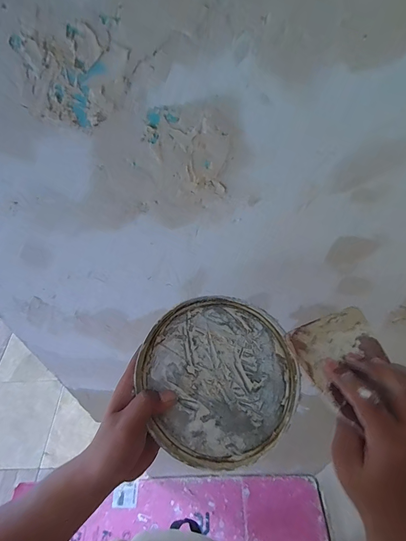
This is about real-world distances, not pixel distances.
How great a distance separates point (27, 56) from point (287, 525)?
1.509 m

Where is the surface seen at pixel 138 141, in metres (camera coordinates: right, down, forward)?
(-0.050, -0.100, 0.240)

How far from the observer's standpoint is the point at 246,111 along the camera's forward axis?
0.740 feet

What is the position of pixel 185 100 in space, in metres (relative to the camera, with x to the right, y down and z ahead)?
(-0.013, -0.121, 0.221)

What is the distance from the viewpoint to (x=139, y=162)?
0.834ft

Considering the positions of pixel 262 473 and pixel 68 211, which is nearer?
pixel 68 211

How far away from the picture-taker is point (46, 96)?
0.708ft

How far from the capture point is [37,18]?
0.185 m

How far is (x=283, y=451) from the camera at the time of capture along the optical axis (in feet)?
4.175

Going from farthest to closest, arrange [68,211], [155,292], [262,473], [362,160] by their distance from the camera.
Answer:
[262,473] → [155,292] → [68,211] → [362,160]

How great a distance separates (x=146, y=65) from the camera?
20.5 cm

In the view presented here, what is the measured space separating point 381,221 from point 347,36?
0.169 metres

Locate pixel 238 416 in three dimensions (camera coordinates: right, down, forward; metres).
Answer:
(0.033, 0.134, 0.281)

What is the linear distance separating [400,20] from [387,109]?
0.171 ft

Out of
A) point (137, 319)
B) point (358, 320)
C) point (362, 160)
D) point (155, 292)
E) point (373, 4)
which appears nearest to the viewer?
point (373, 4)

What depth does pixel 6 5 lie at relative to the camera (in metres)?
0.181

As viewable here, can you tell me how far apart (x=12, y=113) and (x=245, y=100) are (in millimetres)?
169

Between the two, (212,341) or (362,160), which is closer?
(362,160)

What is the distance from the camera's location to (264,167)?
26.1 centimetres

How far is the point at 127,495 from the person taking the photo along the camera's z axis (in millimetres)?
1234

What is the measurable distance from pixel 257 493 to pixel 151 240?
131.6cm

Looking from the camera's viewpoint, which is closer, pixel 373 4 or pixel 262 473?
pixel 373 4

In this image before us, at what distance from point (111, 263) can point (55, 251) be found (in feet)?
0.190
